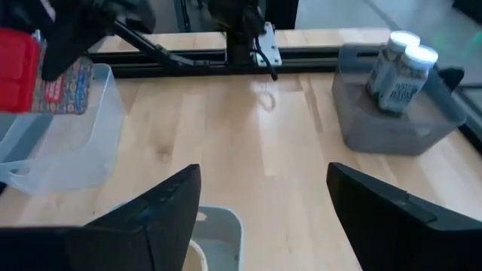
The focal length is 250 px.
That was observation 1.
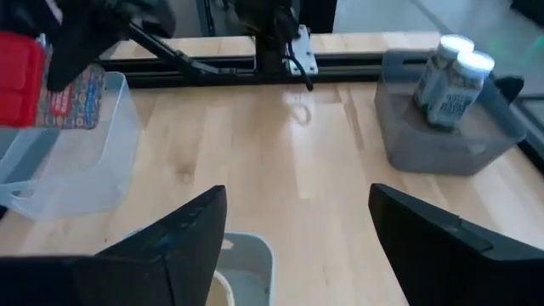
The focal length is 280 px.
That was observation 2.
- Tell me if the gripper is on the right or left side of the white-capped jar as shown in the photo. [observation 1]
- left
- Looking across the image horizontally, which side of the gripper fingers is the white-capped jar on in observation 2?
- right
